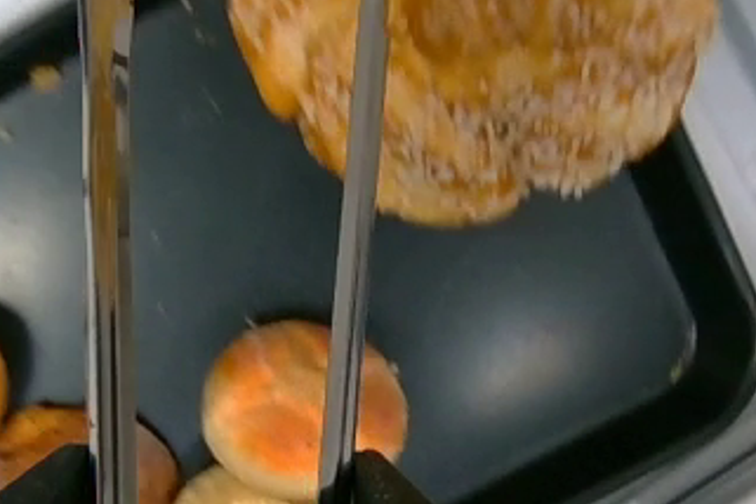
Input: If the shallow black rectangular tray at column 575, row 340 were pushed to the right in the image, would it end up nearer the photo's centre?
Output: no
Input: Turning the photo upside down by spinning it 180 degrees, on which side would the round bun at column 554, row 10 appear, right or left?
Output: left
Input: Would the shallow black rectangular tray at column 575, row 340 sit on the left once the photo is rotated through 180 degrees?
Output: yes
